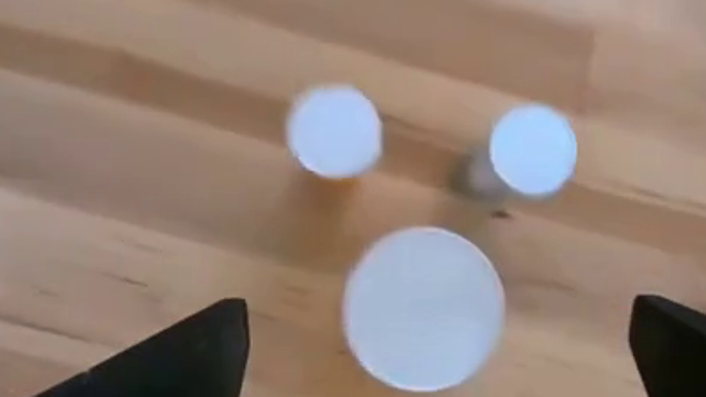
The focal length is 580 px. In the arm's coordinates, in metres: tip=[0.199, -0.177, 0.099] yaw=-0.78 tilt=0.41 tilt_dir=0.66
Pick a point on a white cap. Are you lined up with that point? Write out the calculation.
White cap: at (422, 308)
Spot straight below the gripper: (424, 298)
Error right in the picture ~ -0.001 m
Error up in the picture ~ -0.002 m
Picture right, in the arm's axes = (cos(yaw), sin(yaw)) = (cos(-0.78), sin(-0.78)) = (0.711, -0.703)
Picture up, in the arm's axes = (-sin(yaw), cos(yaw)) = (0.703, 0.711)
Move = error right * picture right + error up * picture up = -0.001 * (0.711, -0.703) + (-0.002) * (0.703, 0.711) = (-0.002, -0.001) m
Goal = tip + move = (0.199, -0.177) + (-0.002, -0.001) = (0.197, -0.178) m
Length of the move = sqrt((-0.002)**2 + (-0.001)**2) = 0.002 m
Lined up (within 0.02 m)? 0.002 < 0.02, so yes
